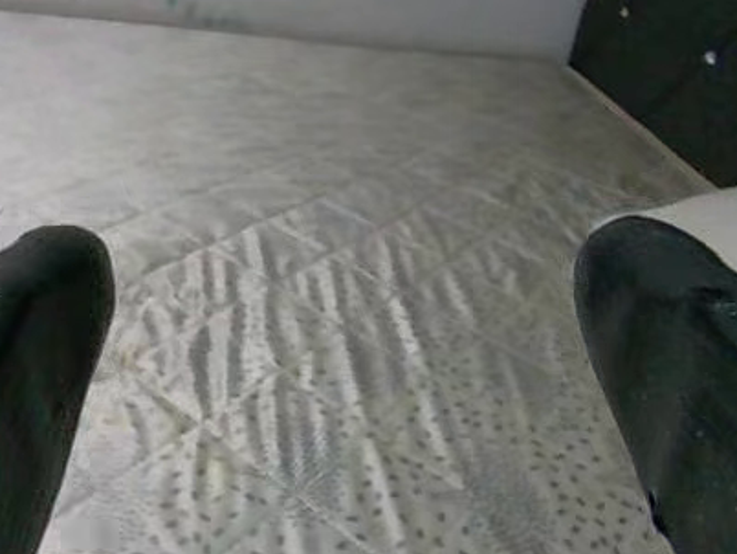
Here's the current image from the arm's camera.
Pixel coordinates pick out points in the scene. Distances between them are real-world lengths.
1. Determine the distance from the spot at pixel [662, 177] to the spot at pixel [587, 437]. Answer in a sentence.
From the spot at pixel [662, 177] to the spot at pixel [587, 437] it is 63cm.
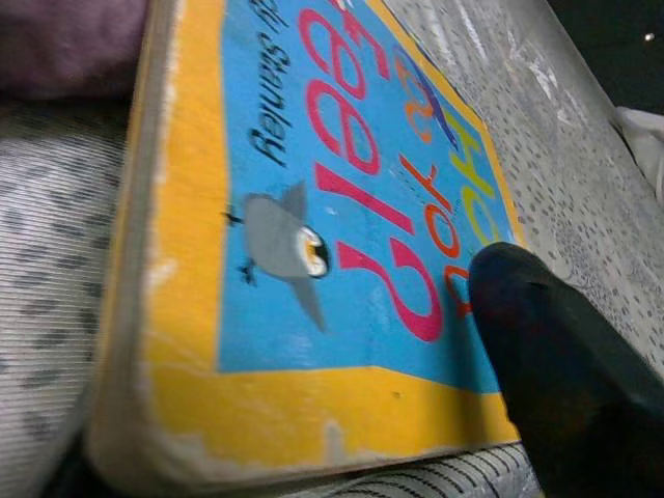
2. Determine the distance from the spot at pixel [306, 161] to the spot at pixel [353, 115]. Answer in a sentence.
From the spot at pixel [306, 161] to the spot at pixel [353, 115] it is 3cm.
